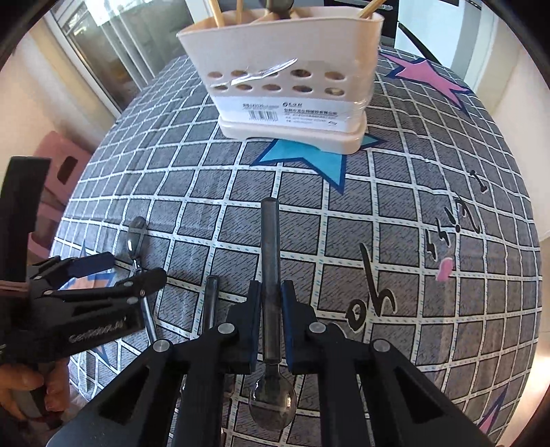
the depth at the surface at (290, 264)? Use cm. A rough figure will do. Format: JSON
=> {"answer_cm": 15}
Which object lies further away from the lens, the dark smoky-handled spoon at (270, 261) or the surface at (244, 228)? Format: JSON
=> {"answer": "surface at (244, 228)"}
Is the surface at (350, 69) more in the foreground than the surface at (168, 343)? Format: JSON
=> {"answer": false}
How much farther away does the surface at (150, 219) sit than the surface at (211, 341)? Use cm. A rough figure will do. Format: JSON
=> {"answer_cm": 12}
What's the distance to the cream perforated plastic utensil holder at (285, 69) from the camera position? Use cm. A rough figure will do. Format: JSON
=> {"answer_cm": 12}
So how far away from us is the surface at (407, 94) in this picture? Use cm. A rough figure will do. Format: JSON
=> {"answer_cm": 21}
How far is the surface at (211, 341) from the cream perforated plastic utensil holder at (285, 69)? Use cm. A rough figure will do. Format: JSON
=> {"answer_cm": 17}
